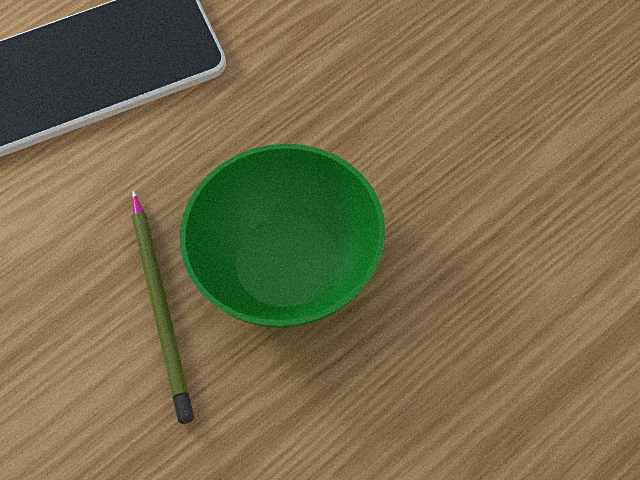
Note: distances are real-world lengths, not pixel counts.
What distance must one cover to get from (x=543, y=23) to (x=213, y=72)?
196mm

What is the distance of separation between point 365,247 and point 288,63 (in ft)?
0.462

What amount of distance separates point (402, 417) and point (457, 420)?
27 millimetres

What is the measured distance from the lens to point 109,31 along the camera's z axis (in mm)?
724

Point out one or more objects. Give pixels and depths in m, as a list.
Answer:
- pen (162,314): 0.636 m

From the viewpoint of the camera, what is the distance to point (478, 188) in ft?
2.203

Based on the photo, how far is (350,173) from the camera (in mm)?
639

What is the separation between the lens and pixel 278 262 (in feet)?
2.137

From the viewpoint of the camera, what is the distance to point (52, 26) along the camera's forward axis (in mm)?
727

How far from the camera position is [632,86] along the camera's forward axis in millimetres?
698

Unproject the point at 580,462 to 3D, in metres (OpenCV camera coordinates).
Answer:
(0.127, 0.109, 0.597)

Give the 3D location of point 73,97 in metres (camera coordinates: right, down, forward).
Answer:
(-0.142, -0.082, 0.703)

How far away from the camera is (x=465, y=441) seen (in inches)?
23.81

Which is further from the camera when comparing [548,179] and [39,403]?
[548,179]

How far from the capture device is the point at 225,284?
2.096ft

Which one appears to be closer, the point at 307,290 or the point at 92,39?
the point at 307,290

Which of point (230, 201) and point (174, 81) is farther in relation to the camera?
point (174, 81)

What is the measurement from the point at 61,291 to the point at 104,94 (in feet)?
0.400
